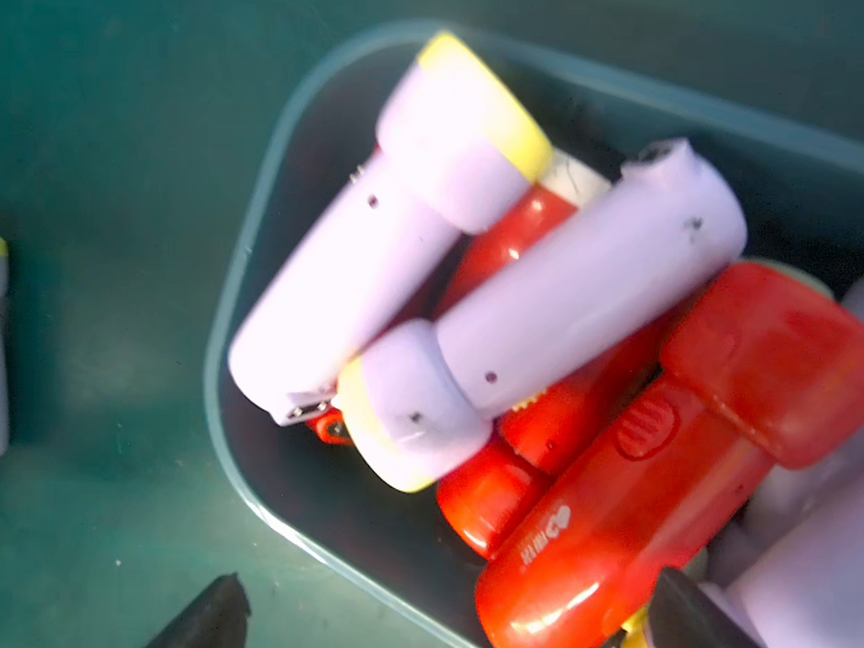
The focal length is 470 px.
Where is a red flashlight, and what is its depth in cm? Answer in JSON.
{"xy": [783, 374], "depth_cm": 11.1}
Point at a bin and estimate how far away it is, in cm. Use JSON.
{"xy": [852, 212], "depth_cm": 13.0}
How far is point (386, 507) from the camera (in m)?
0.179
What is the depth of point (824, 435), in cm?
10.9
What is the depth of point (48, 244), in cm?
27.1
